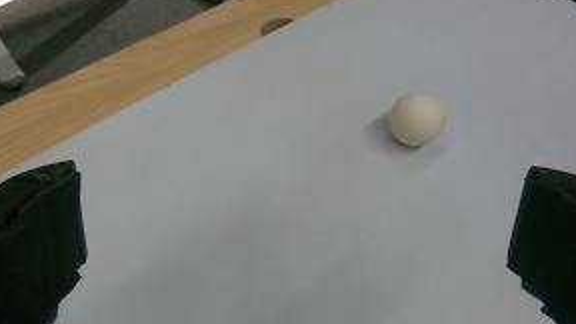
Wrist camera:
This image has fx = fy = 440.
The small white ball located at column 417, row 115 is approximately 4 cm in width.
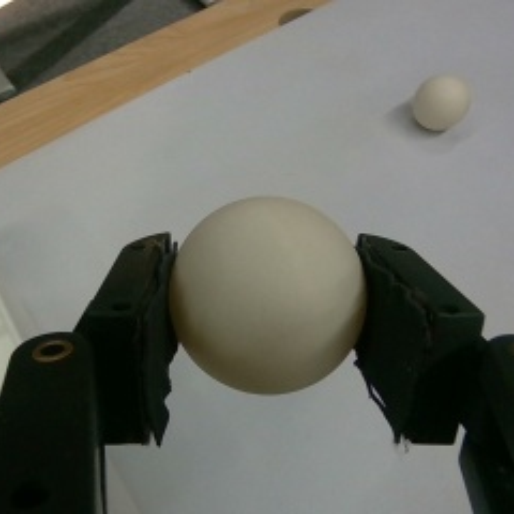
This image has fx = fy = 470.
The ball located at column 442, row 99 is approximately 4 cm in width.
